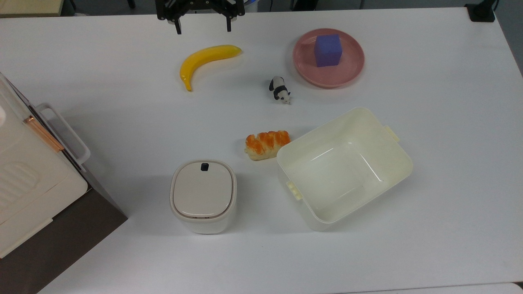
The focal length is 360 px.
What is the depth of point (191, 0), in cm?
58.8
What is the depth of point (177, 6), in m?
0.61
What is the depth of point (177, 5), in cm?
61.6
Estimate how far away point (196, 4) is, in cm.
60.6
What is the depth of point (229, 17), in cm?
64.5
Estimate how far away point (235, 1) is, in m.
0.61
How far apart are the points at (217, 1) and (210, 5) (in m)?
0.01
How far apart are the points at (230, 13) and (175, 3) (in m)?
0.10
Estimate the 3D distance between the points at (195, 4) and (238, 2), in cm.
7.0
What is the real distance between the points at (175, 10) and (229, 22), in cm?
9.7
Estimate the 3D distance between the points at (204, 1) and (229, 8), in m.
0.06
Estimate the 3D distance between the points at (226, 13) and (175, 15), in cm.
8.7
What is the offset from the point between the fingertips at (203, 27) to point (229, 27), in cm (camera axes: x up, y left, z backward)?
-0.2, -4.9, 1.2
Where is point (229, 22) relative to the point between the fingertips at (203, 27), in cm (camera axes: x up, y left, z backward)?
0.2, -5.1, 2.4
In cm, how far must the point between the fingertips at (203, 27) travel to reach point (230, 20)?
5.7
